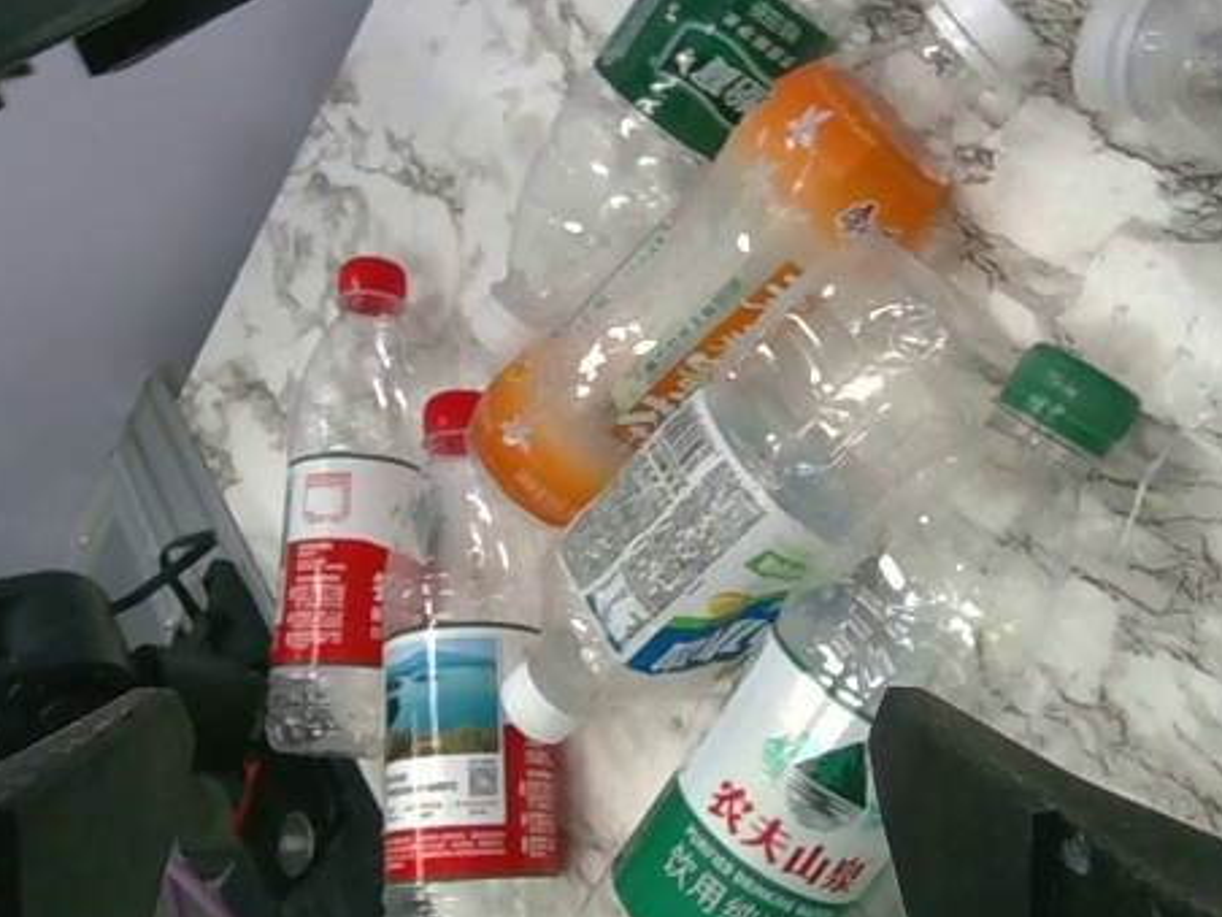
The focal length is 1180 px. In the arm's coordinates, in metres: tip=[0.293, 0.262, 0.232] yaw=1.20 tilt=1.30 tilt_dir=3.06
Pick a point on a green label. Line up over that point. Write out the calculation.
Green label: at (715, 33)
Going straight down, the gripper lands at: (1154, 809)
Offset right in the picture ≈ -0.079 m
Offset up in the picture ≈ 0.253 m
Picture right, in the arm's axes = (cos(yaw), sin(yaw)) = (cos(1.20), sin(1.20)) = (0.362, 0.932)
Picture up, in the arm's axes = (-sin(yaw), cos(yaw)) = (-0.932, 0.362)
Move = offset right × picture right + offset up × picture up = -0.079 × (0.362, 0.932) + 0.253 × (-0.932, 0.362) = (-0.264, 0.018) m
New position = tip + move = (0.293, 0.262) + (-0.264, 0.018) = (0.029, 0.280) m
Length of the move = √((-0.264)² + 0.018²) = 0.265 m
Lined up to begin with (within 0.02 m)? 0.265 ≥ 0.02, so no
